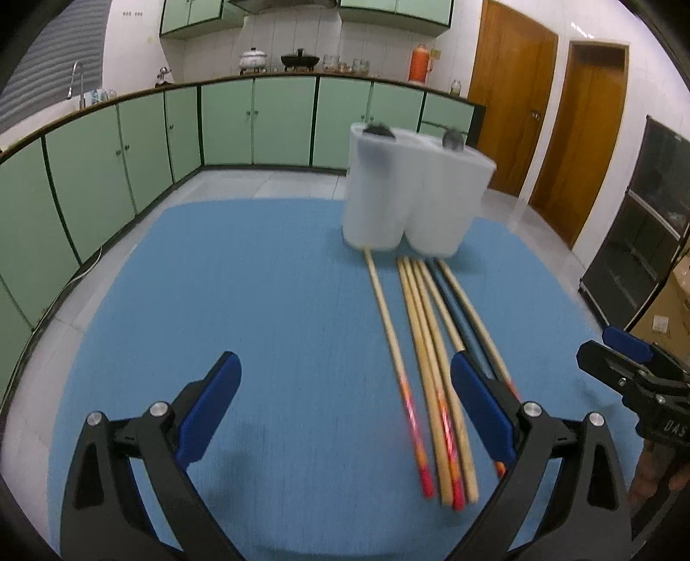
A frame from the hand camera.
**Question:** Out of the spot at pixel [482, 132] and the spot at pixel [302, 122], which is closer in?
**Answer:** The spot at pixel [302, 122].

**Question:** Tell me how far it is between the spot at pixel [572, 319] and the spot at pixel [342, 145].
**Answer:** 1.85 m.

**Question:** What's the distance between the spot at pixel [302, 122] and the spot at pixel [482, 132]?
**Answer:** 1.68 m.

